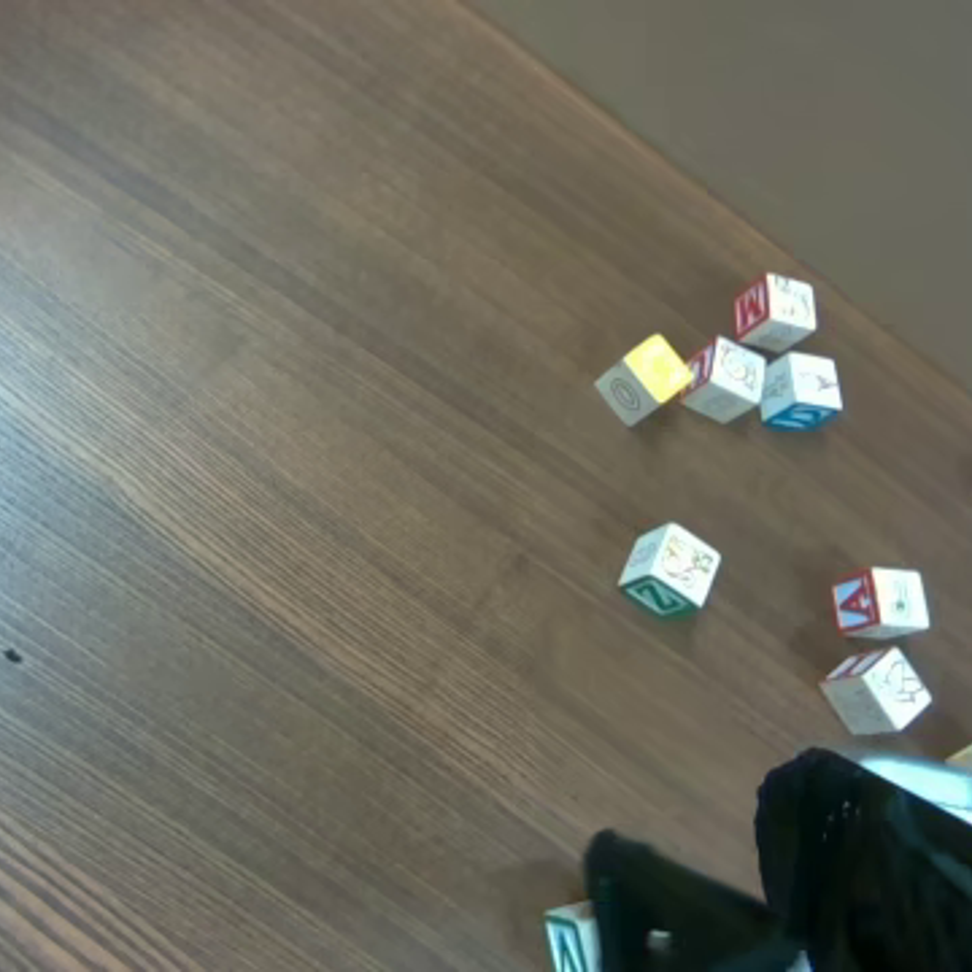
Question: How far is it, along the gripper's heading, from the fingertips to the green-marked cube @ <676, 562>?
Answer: Approximately 10.9 inches

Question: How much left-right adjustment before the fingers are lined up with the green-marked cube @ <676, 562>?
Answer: Right: 5.7 inches

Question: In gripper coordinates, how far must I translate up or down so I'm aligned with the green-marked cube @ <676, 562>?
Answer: Down: 5.4 inches

